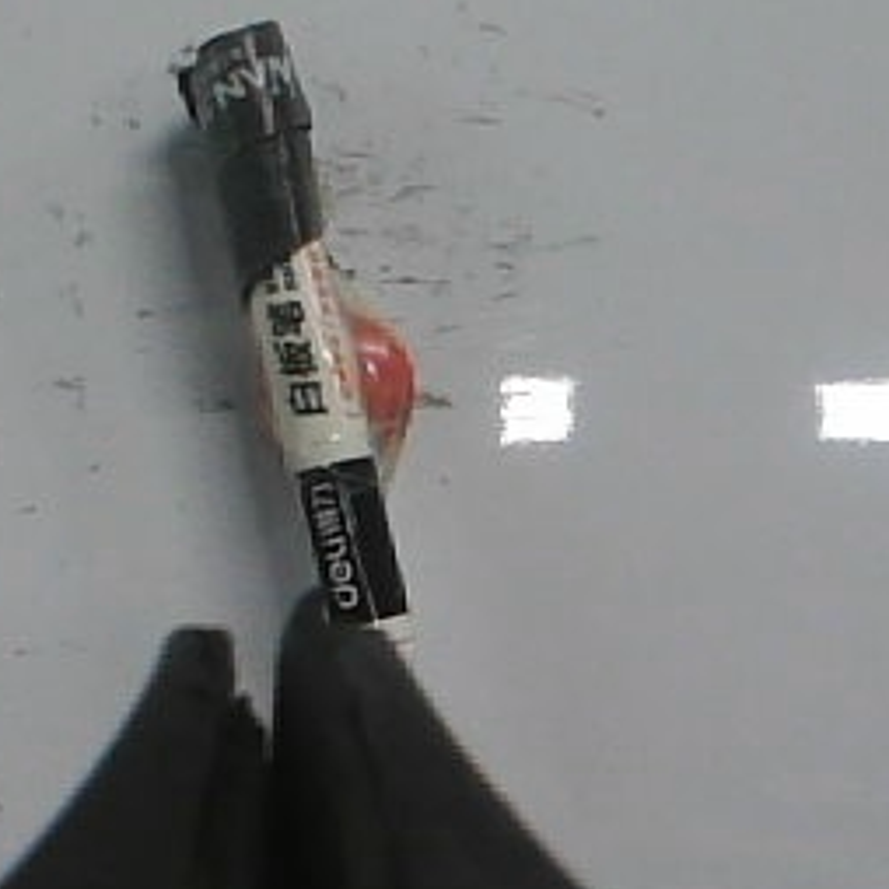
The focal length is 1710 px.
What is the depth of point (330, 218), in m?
0.320
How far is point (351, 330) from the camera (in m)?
0.305
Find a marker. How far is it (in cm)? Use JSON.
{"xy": [239, 78], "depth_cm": 29.6}
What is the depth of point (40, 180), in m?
0.322
